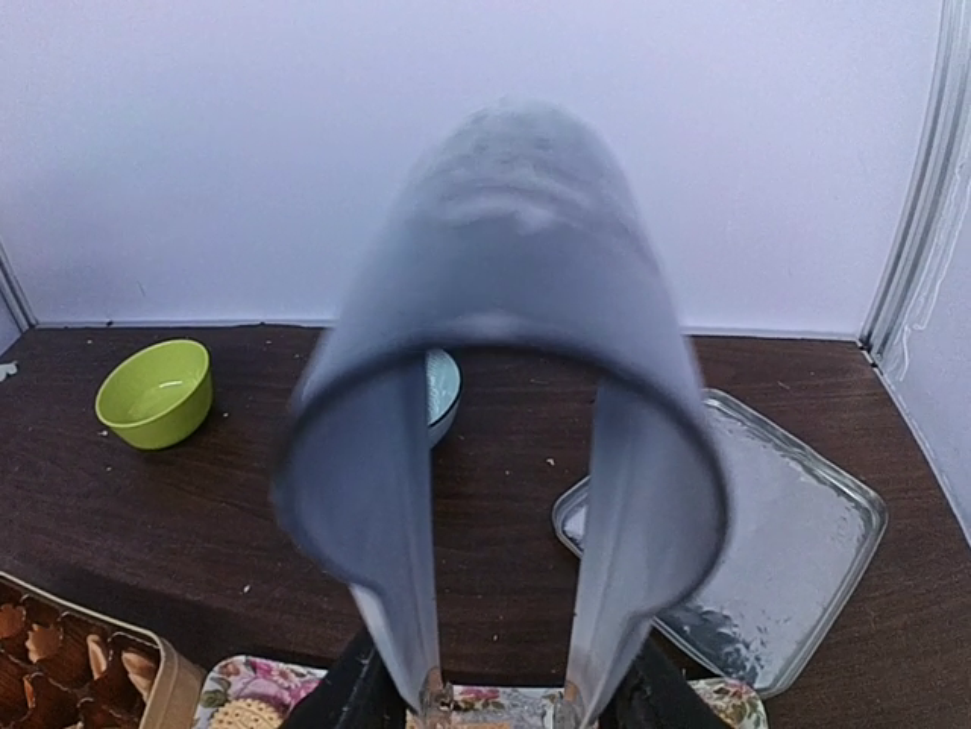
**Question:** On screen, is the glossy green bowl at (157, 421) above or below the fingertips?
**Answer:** above

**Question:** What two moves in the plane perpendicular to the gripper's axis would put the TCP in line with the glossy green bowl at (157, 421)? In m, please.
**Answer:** left by 0.260m, down by 0.090m

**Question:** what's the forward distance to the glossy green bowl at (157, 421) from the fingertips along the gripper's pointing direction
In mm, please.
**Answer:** ~225mm

